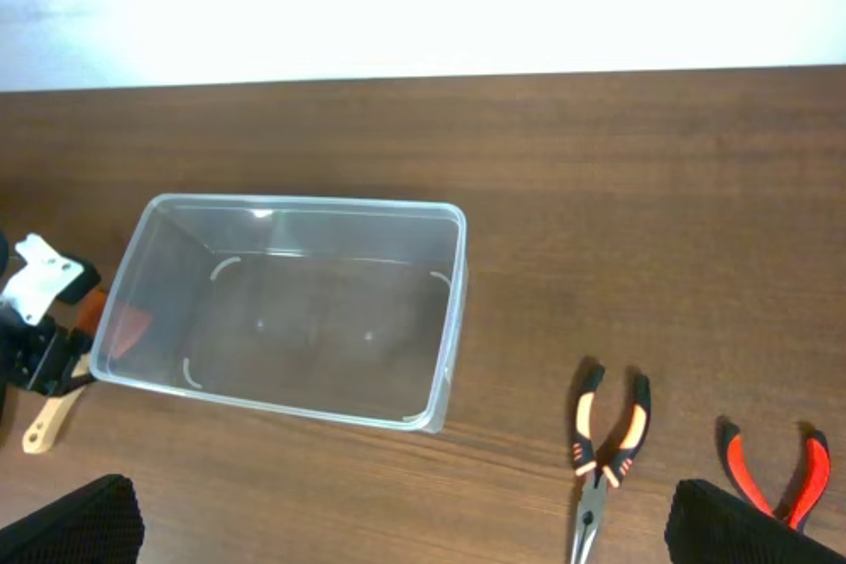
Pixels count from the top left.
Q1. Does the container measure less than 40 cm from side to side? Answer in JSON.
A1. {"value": true}

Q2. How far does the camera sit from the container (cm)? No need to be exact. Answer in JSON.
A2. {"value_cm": 57}

